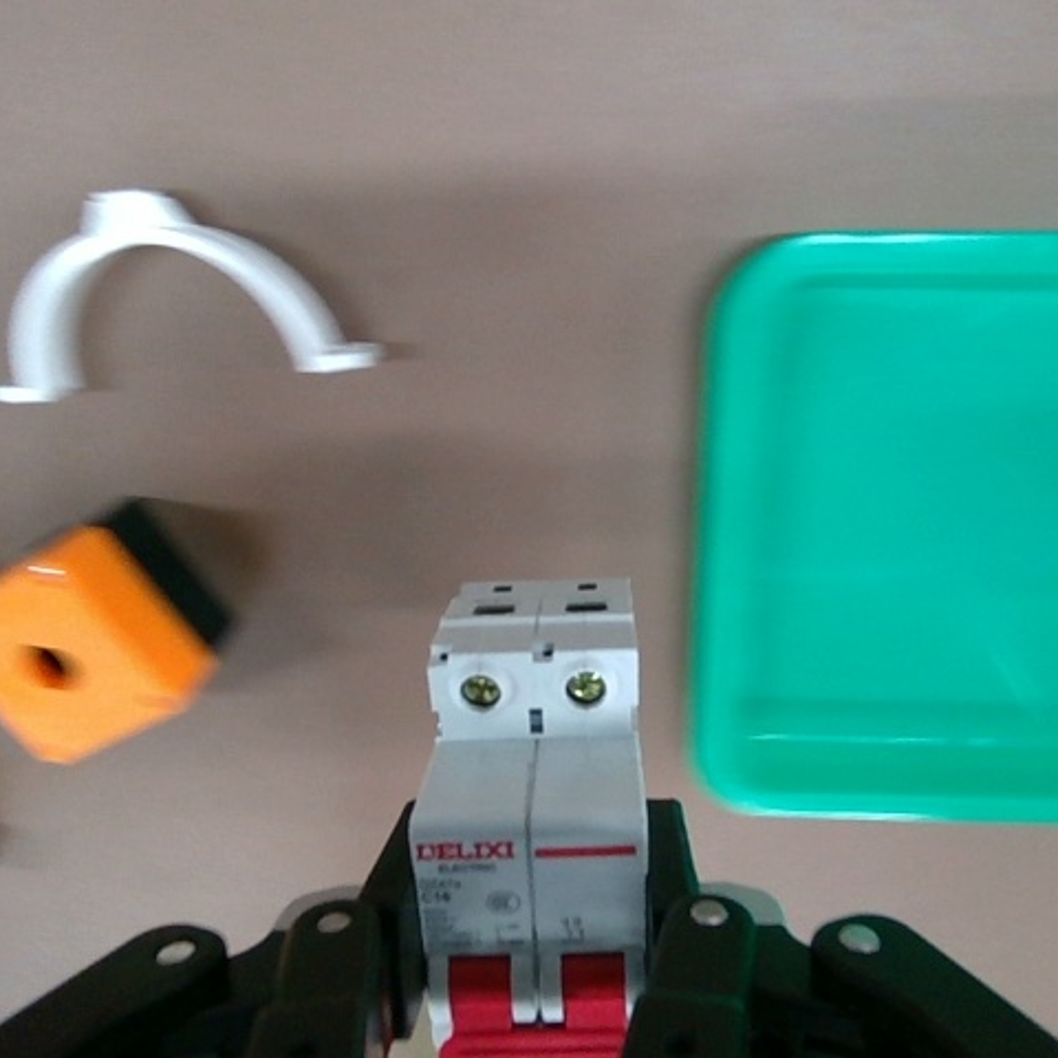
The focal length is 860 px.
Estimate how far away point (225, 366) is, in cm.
34.8
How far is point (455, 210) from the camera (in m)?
0.318
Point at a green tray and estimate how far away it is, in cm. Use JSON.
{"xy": [997, 567], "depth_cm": 37.2}
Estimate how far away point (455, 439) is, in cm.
35.8
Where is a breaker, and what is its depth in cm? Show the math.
Location: (532, 805)
Opposite edges: (413, 818), (644, 805)
Size in pixels = √((644 − 413)² + (818 − 805)²) = 231 px
Physical size ≈ 3.6 cm
Distance from the camera = focal length × physical size / size in pixels = 860 × 3.6 / 231 = 13.4 cm
